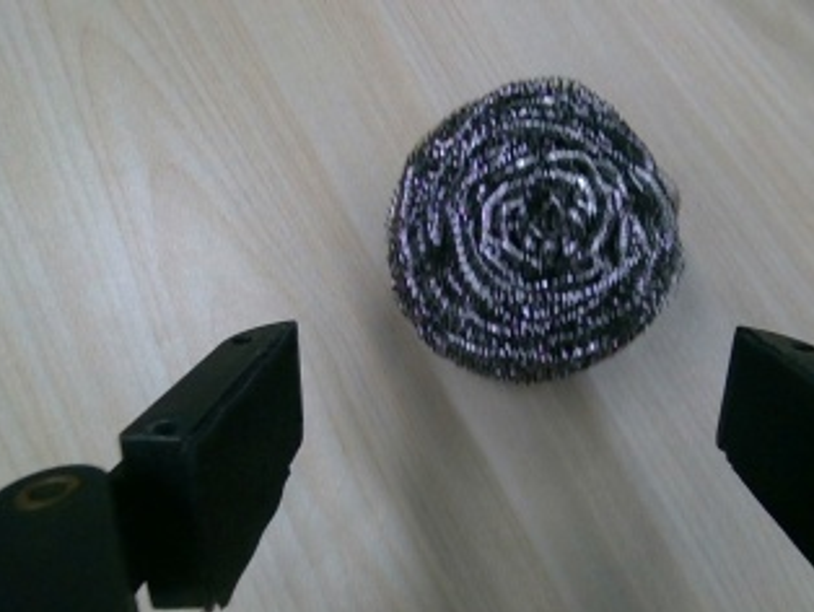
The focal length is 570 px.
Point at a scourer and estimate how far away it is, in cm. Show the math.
Location: (535, 226)
Endpoints: (400, 302), (657, 166)
Size in the image = √((657 − 400)² + (302 − 166)²) = 291 px
Real size ≈ 5.6 cm
Depth = focal length × real size / size in the image = 570 × 5.6 / 291 = 11.0 cm
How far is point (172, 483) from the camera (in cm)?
6.2
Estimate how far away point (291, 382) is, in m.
0.090
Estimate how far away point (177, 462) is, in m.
0.062
